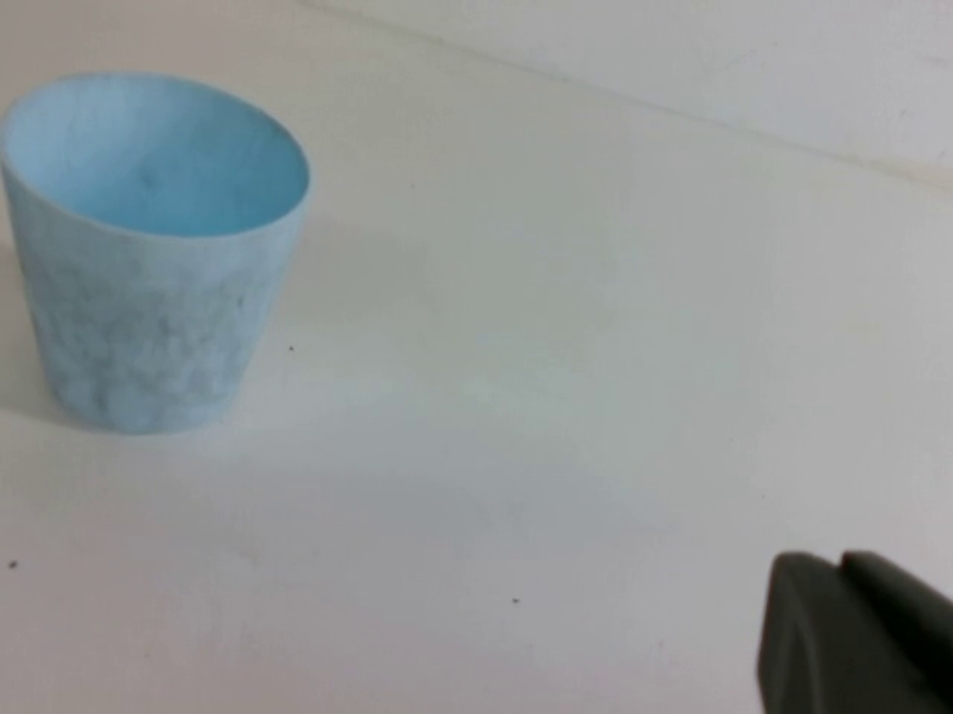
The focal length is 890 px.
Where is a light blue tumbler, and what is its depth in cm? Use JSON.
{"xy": [149, 253], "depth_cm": 21.0}
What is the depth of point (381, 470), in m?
0.29
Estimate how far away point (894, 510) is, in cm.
35.4
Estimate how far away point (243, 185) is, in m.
0.27
